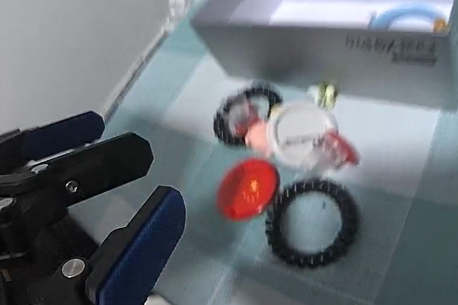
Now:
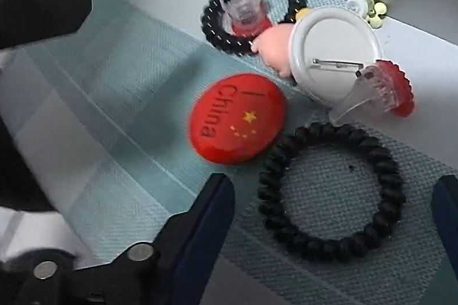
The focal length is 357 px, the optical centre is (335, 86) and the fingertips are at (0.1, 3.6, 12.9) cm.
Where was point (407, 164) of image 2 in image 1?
[359, 195]
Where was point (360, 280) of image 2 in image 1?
[339, 277]
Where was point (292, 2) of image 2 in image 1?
[271, 100]
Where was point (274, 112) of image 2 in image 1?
[269, 180]
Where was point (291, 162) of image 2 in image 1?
[284, 209]
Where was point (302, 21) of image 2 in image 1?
[273, 116]
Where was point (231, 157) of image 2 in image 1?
[246, 214]
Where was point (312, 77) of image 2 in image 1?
[285, 152]
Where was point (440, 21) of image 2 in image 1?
[372, 87]
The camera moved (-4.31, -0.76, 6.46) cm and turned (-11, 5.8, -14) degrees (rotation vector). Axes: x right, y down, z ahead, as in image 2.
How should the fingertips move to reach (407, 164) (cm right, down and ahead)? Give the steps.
Match in image 1: (359, 195)
Lens distortion: small
Corrected for the turn = (359, 195) rotated by (11, -5.8, 14) degrees = (305, 122)
Parallax in x = 305 - 407 = -102 px
Pixels from centre = 305 - 335 = -30 px
Depth = (focal length * move right - pixels from centre * move ahead) / parallax = (357 * (-4.31) - (-30) * 6.46) / (-102) = (-1538.67 - (-193.8)) / (-102) = -1344.87 / (-102) = 13.2 cm
Right of the camera = (x - centre x) * depth / focal length = (407 - 335) * 13.2 / 357 = 2.7 cm
Down from the camera = (y - centre y) * depth / focal length = (164 - 86) * 13.2 / 357 = 2.9 cm
From the fingertips = (right, down, depth) - fingertips = (2.7, 2.9, 13.2) - (0.1, 3.6, 12.9) = (2.6, -0.7, 0.3) cm
Between the fingers? maybe
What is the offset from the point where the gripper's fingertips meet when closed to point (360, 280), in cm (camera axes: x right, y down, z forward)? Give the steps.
Match in image 1: (339, 277)
Lens distortion: too large to triangulate
Depth ~ 11.0 cm
Right of the camera ~ 0.9 cm
Down from the camera ~ 6.7 cm
From the fingertips = (right, down, depth) - fingertips = (0.9, 6.7, 11.0) - (0.1, 3.6, 12.9) = (0.8, 3.1, -1.9) cm
Between the fingers? no
